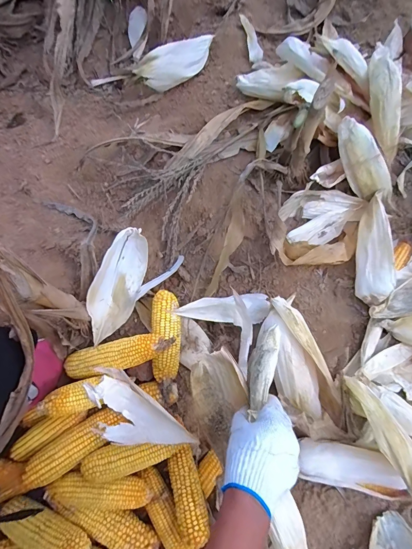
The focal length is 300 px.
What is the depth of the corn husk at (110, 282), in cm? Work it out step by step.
Opposite edges: (135, 227), (95, 345)
Real span ~ 22.9 cm
Apparent span = sqrt((135 - 95)**2 + (345 - 227)**2) = 125 px
Depth = focal length * real span / apparent span = 300 * 22.9 / 125 = 55.0 cm
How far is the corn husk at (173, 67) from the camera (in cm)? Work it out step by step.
Opposite edges: (134, 74), (213, 35)
Real span ~ 20.9 cm
Apparent span = sqrt((213 - 134)**2 + (74 - 35)**2) = 88 px
Depth = focal length * real span / apparent span = 300 * 20.9 / 88 = 71.2 cm
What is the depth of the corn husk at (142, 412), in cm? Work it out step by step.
Opposite edges: (99, 368), (183, 444)
Real span ~ 18.2 cm
Apparent span = sqrt((183 - 99)**2 + (444 - 368)**2) = 113 px
Depth = focal length * real span / apparent span = 300 * 18.2 / 113 = 48.3 cm
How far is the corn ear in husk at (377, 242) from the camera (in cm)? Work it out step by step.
Opposite edges: (375, 193), (375, 304)
Real span ~ 22.8 cm
Apparent span = 304 - 193 = 111 px
Depth = focal length * real span / apparent span = 300 * 22.8 / 111 = 61.6 cm
